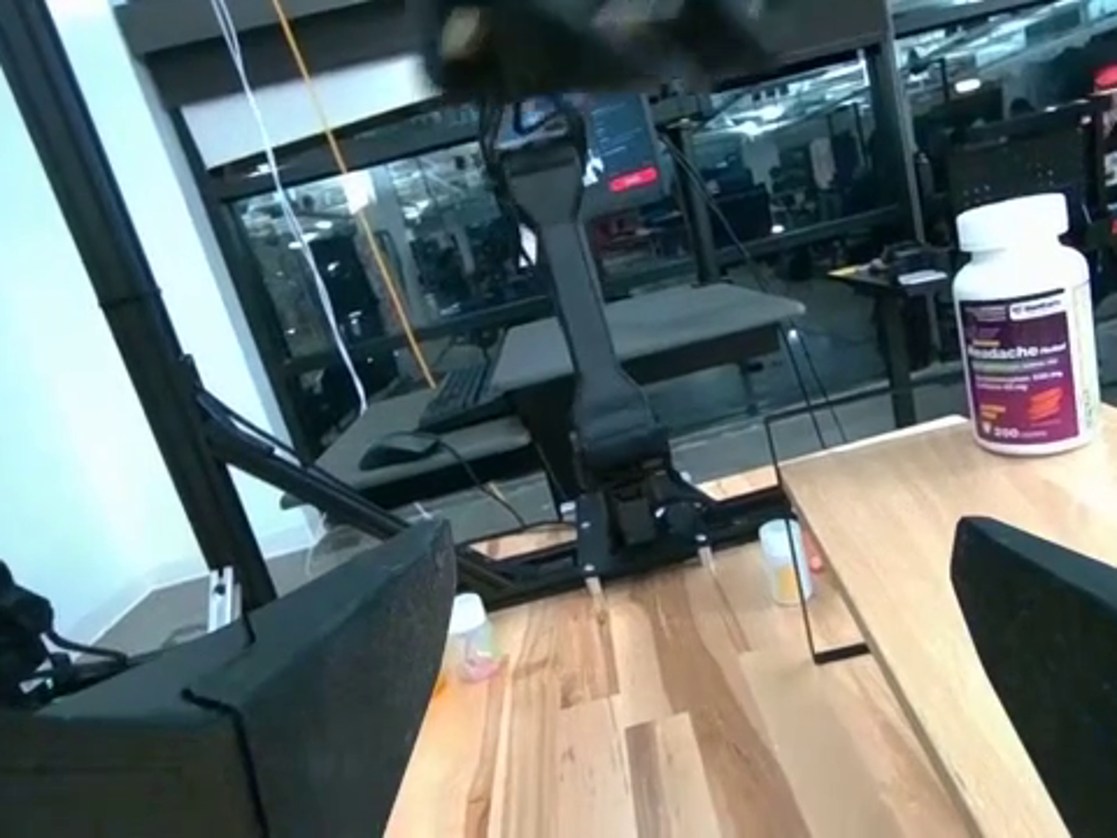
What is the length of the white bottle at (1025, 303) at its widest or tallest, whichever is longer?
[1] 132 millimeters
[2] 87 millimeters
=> [1] 132 millimeters
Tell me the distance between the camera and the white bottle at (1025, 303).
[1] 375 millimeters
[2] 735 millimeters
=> [1] 375 millimeters
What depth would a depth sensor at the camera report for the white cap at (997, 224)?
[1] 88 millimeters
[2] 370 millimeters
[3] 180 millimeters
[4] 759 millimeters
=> [2] 370 millimeters
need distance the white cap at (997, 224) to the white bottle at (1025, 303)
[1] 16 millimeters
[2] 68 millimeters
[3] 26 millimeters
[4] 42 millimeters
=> [4] 42 millimeters
